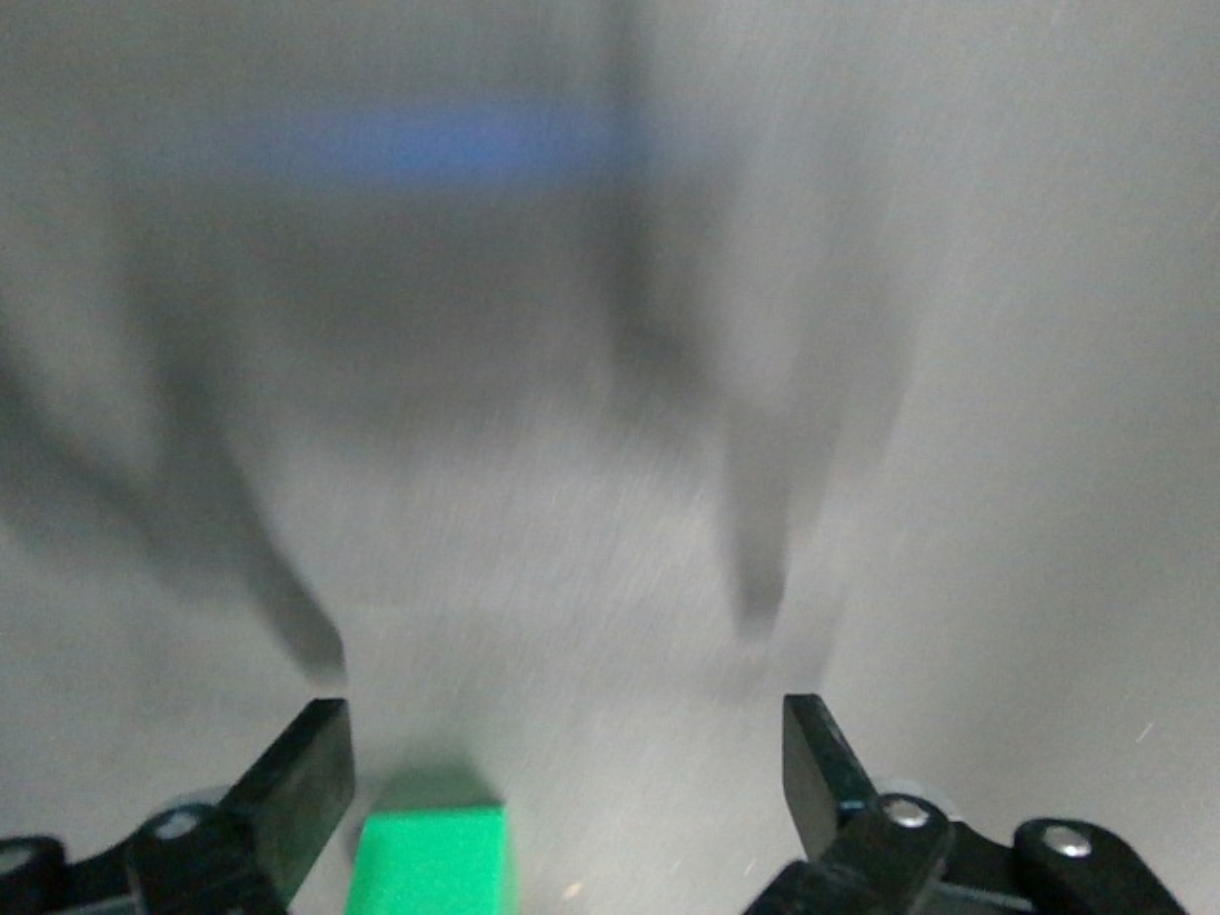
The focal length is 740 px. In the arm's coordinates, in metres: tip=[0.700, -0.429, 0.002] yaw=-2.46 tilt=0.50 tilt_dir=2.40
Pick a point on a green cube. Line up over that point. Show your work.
Green cube: pixel (435, 841)
Spot straight below the gripper: (568, 725)
Error right in the picture ≈ -0.032 m
Error up in the picture ≈ -0.022 m
Picture right, in the arm's axes = (cos(yaw), sin(yaw)) = (cos(-2.46), sin(-2.46)) = (-0.777, -0.630)
Picture up, in the arm's axes = (-sin(yaw), cos(yaw)) = (0.630, -0.777)
Move = error right * picture right + error up * picture up = -0.032 * (-0.777, -0.630) + (-0.022) * (0.630, -0.777) = (0.011, 0.037) m
New position = tip + move = (0.700, -0.429) + (0.011, 0.037) = (0.711, -0.392) m
Distance to move = sqrt(0.011^2 + 0.037^2) = 0.039 m
Already lined up (within 0.02 m)? 0.039 >= 0.02, so no
